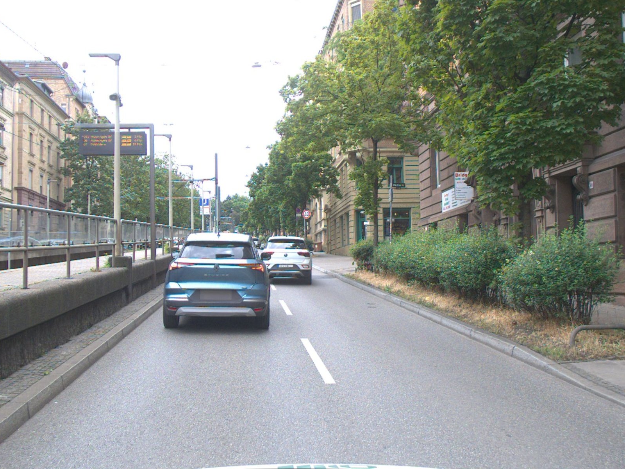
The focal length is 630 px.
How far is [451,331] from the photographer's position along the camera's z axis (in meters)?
10.9

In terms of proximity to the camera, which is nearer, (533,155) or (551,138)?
(551,138)

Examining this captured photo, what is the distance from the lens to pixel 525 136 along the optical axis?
944 cm

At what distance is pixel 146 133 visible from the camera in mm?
16052

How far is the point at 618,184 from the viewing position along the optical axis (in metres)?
12.8

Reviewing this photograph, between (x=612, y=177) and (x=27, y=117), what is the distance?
59.5 metres

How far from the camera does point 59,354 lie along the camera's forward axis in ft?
24.1

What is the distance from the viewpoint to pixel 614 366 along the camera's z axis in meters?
7.50

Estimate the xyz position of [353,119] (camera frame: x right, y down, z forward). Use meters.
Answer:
(1.45, -3.90, 22.46)

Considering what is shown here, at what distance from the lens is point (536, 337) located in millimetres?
8910

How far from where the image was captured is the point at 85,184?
68076mm

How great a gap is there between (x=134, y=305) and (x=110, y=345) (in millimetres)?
4177

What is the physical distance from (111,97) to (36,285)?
5.63 m

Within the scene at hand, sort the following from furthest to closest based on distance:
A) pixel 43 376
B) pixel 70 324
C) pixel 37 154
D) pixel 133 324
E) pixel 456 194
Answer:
pixel 37 154 → pixel 456 194 → pixel 133 324 → pixel 70 324 → pixel 43 376

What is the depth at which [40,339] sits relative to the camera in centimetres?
692

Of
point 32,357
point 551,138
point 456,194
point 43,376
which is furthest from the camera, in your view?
point 456,194

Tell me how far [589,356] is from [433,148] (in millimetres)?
14970

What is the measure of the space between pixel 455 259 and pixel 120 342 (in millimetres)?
6418

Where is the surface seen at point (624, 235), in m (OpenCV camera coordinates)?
(6.17, 0.02, 12.69)

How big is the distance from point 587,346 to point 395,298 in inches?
305

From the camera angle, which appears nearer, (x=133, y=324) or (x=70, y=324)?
(x=70, y=324)

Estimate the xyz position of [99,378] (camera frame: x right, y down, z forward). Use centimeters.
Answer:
(-230, 148, 675)

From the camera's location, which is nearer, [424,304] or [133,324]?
[133,324]
